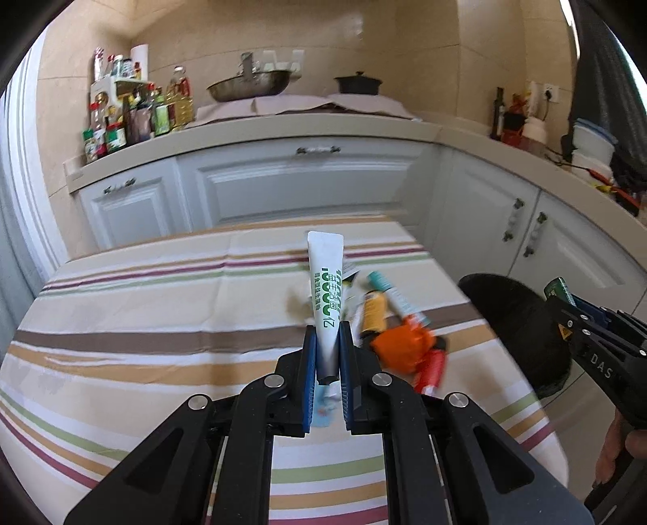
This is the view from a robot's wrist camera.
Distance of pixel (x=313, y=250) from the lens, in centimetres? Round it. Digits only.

14

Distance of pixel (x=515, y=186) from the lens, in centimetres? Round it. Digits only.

44

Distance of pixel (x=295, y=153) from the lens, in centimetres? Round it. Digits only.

60

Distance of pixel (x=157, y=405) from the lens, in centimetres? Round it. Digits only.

15

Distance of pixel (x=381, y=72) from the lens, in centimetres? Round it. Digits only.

91

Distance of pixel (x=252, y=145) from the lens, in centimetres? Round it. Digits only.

56

